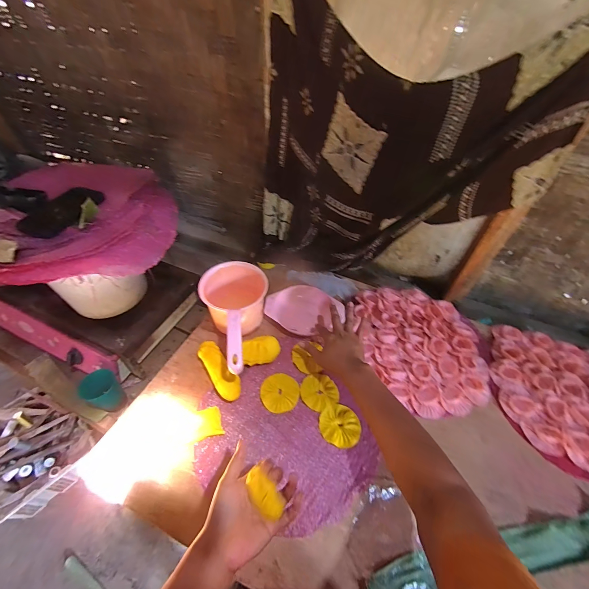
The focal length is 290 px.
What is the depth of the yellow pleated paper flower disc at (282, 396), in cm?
58.3
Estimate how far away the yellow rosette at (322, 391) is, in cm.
58.5
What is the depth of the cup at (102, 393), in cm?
70.8
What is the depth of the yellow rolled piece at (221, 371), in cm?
58.5
